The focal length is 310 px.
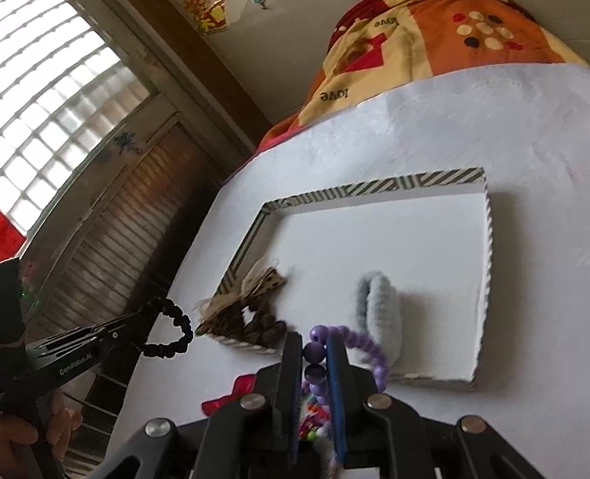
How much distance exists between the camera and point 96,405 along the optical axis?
1.553 ft

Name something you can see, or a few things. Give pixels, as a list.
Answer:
- purple bead bracelet (363, 346)
- black band (174, 327)

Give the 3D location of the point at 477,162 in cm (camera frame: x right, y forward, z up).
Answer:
(22.5, 32.3, 10.0)

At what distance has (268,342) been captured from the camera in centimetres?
31.6

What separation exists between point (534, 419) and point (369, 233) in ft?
0.888

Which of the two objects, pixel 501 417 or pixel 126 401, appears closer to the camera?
pixel 501 417

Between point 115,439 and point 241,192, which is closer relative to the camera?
point 115,439

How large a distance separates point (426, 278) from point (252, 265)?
255 mm

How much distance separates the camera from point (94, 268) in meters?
0.532

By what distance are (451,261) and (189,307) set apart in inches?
15.87

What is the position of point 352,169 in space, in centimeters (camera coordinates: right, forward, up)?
(8.3, 43.3, 10.2)

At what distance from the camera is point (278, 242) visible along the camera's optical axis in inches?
17.74

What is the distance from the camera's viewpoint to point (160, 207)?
0.679m

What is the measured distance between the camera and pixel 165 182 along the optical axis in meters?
0.694

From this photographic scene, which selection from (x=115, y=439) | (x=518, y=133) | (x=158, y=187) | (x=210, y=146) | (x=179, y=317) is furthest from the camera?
(x=210, y=146)

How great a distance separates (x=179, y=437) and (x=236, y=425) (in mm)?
16

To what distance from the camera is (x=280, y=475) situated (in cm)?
20.1

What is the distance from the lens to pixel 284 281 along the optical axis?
38.6 centimetres
